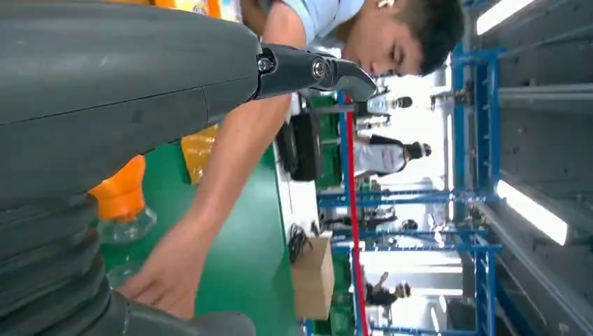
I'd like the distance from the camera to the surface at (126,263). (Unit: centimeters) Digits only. 36.6
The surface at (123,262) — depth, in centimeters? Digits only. 36.4
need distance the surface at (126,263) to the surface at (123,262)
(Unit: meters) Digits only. 0.004
